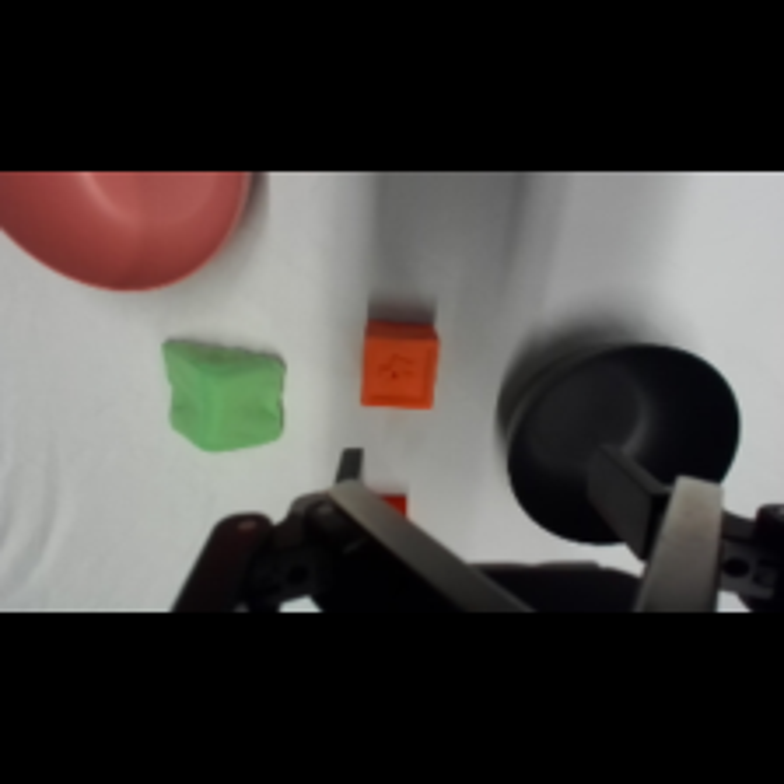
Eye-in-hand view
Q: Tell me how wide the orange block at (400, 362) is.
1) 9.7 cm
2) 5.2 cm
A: 2) 5.2 cm
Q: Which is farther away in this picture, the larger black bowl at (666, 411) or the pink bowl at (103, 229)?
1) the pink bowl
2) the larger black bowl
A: 2) the larger black bowl
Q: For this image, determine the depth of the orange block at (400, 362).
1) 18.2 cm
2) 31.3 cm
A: 2) 31.3 cm
